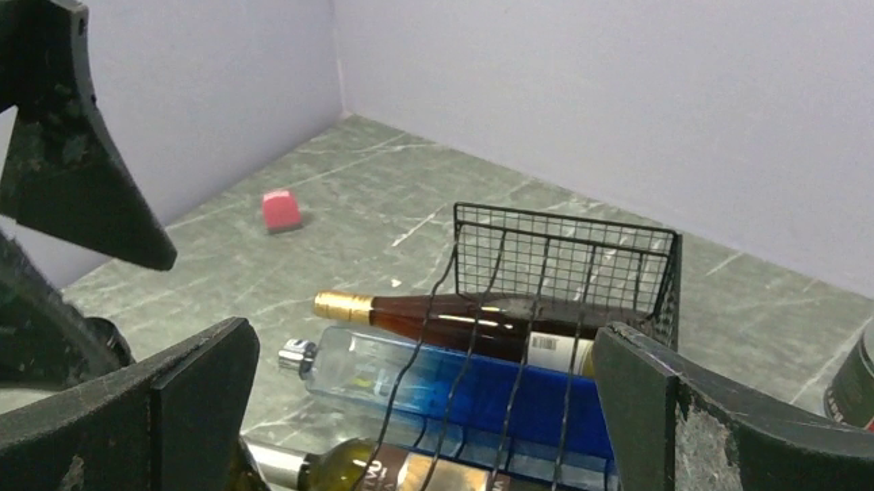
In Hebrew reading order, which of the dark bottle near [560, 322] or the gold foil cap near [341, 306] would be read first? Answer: the dark bottle
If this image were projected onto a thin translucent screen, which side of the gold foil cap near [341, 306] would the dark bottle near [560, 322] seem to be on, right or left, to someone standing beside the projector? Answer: right
